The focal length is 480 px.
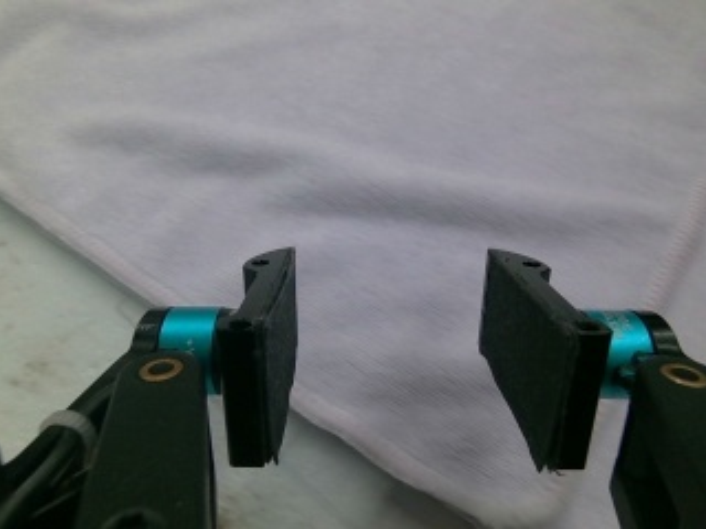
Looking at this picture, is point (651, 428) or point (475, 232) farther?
point (475, 232)

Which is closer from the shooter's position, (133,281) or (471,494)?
(471,494)

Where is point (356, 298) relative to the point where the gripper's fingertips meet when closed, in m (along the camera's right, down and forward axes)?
(-0.007, 0.004, 0.041)

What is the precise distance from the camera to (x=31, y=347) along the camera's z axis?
0.469ft

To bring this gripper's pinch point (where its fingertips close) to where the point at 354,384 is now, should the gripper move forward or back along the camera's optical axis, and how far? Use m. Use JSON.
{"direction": "forward", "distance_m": 0.025}

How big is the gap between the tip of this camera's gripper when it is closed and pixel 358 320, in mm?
39

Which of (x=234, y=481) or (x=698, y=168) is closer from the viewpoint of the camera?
(x=234, y=481)

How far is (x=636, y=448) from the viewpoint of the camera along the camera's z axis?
69 mm

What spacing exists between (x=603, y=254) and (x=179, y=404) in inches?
6.06

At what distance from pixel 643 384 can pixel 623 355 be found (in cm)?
1.1

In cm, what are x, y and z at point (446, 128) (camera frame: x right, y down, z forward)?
(3.9, -5.7, 20.3)

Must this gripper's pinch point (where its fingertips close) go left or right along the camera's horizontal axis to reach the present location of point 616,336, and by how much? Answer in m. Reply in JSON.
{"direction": "right", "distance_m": 0.036}

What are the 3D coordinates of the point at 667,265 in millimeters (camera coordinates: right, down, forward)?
(108, 0, 165)

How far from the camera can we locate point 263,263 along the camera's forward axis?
0.10 meters

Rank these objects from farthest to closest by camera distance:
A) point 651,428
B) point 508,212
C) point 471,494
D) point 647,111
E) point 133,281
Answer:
point 647,111 → point 508,212 → point 133,281 → point 471,494 → point 651,428

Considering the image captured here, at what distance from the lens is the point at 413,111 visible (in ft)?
0.69

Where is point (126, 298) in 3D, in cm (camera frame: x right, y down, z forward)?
(-7.3, 1.1, 15.3)

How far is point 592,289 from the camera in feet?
0.52

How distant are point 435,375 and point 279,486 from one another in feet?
0.17

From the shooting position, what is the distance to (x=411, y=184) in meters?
0.18

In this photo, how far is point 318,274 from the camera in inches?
6.30

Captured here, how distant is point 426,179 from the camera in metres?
0.19

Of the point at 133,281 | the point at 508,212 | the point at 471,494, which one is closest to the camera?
the point at 471,494

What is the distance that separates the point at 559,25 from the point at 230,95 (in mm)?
173

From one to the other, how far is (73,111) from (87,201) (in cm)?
5.8

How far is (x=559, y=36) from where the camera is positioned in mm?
243

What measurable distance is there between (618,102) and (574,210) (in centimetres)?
7.4
